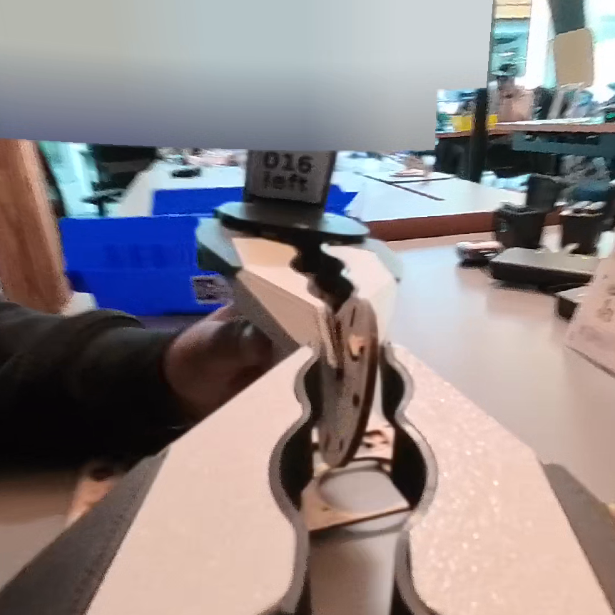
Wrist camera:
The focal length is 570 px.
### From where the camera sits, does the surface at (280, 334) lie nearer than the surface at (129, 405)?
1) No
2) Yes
2)

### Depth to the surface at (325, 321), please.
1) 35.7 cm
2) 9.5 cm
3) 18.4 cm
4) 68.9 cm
3)

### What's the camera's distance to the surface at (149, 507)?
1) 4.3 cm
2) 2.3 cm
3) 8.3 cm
3)

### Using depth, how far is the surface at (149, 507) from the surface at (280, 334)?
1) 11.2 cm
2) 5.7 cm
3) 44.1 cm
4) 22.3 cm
1)

